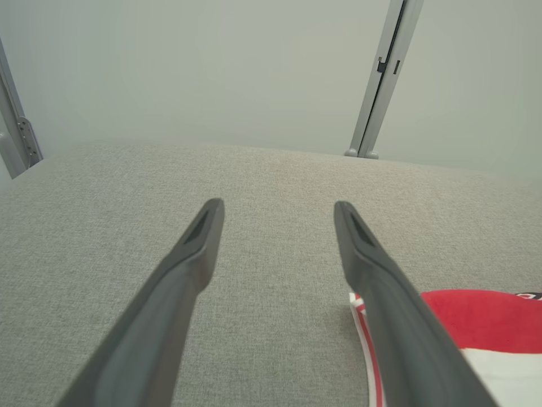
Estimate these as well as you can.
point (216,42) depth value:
668 millimetres
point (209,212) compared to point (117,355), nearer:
point (117,355)
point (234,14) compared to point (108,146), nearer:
point (108,146)
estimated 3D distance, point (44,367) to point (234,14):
728 millimetres
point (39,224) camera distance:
270 millimetres
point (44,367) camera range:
172 millimetres
